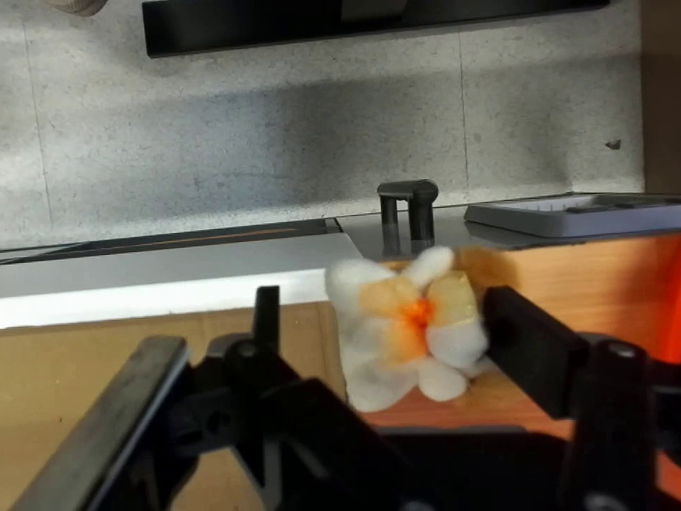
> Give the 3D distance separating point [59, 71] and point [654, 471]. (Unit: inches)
33.4 inches
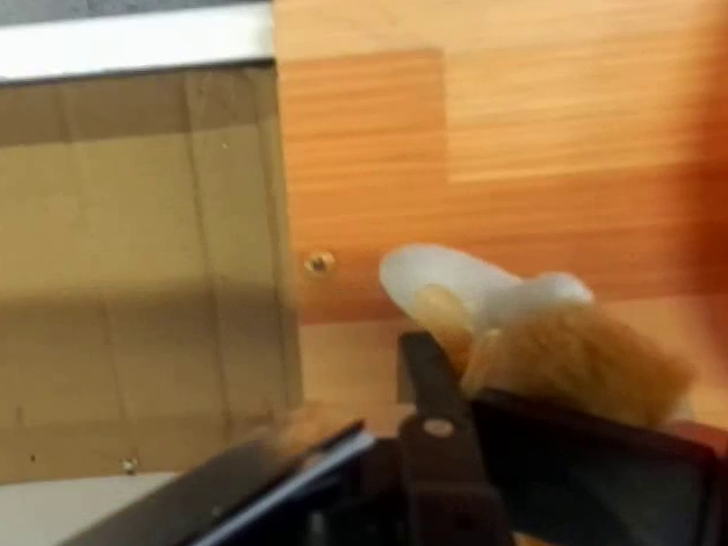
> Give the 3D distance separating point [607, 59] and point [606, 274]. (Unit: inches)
1.9 inches
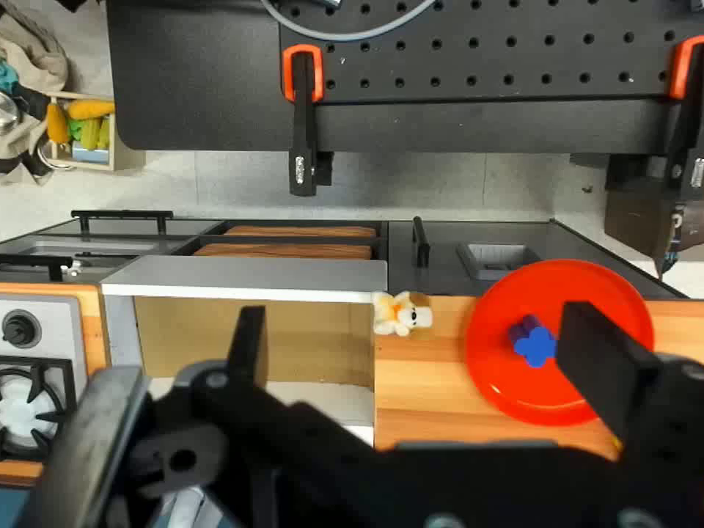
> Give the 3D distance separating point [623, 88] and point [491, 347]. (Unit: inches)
11.2 inches
